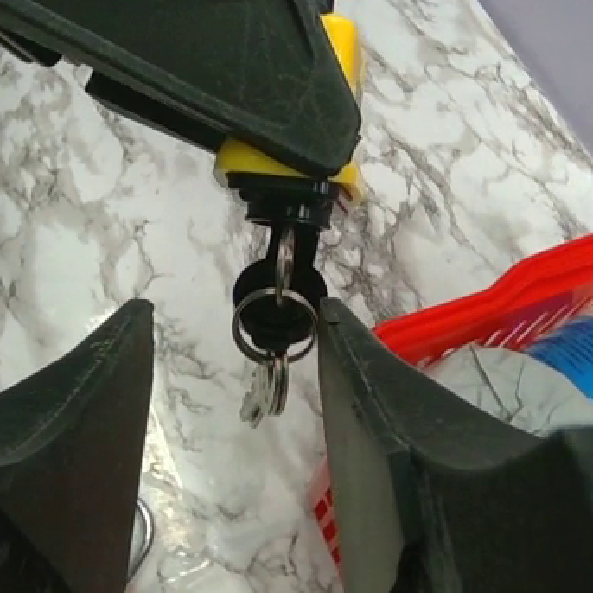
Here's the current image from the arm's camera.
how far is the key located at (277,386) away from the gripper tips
It's 1.9 centimeters.
